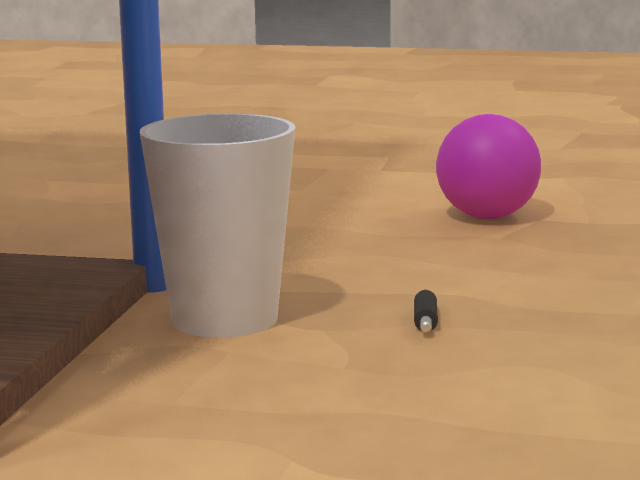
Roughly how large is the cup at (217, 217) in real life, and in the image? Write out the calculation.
True span ≈ 11.9 cm
Edge pixels: (217, 114), (217, 336)
Apparent span = 336 − 114 = 222 px
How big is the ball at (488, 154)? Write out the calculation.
True span ≈ 6.5 cm
Edge pixels: (488, 114), (488, 218)
Apparent span = 218 − 114 = 104 px
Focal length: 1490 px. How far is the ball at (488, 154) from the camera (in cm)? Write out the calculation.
Distance = focal length × true span ÷ apparent span = 1490 × 6.5 ÷ 104 = 93.1 cm
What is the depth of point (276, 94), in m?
1.393
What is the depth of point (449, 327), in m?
0.753
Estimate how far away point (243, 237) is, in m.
0.726
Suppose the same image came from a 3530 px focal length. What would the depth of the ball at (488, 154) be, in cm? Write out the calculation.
Distance = focal length × true span ÷ apparent span = 3530 × 6.5 ÷ 104 = 220.6 cm
